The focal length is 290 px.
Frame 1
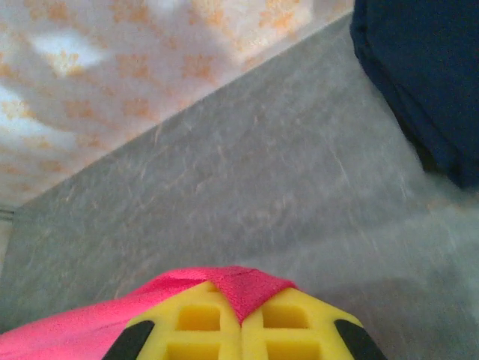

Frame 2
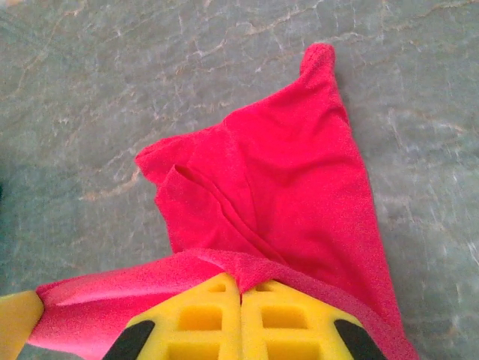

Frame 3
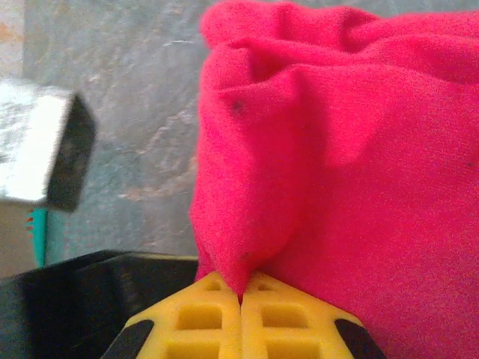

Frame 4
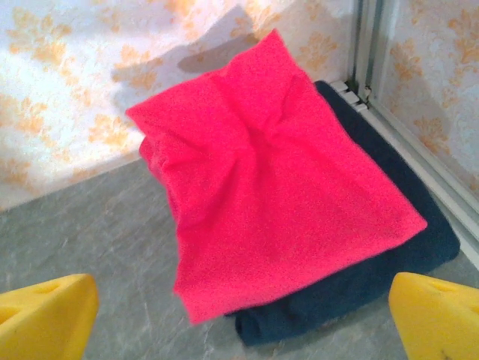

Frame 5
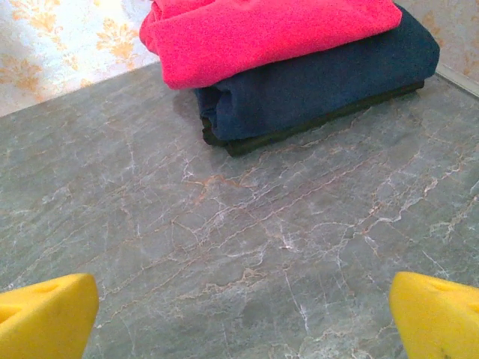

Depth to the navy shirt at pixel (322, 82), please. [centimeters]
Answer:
19.9 centimeters
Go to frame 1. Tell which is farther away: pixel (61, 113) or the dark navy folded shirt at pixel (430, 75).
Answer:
Pixel (61, 113)
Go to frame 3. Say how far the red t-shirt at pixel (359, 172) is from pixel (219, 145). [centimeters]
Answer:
4.0 centimeters
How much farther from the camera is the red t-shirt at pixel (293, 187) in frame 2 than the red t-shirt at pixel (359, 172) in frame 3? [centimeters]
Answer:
13.4 centimeters
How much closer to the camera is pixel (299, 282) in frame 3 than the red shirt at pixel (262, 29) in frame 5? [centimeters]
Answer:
9.7 centimeters
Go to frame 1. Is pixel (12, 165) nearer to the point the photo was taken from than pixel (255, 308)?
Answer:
No
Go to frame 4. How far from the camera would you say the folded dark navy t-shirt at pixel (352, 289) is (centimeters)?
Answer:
19.9 centimeters
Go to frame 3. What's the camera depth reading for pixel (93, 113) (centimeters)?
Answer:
27.0 centimeters
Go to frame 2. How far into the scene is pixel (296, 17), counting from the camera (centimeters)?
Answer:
25.3 centimeters
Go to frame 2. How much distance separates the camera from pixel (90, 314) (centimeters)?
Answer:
15.1 centimeters
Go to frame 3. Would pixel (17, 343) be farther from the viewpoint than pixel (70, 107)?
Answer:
No
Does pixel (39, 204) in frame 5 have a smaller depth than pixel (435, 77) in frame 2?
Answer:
No
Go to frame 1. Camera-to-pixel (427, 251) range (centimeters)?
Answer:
25.1 centimeters
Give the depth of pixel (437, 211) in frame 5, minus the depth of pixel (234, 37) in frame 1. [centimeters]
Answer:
-24.5 centimeters
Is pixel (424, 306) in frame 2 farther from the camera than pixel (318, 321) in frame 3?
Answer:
Yes
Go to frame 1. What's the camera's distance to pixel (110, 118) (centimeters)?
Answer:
52.5 centimeters
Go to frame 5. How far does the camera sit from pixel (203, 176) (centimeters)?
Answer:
22.9 centimeters
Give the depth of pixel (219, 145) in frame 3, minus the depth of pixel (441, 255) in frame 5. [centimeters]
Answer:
-6.7 centimeters
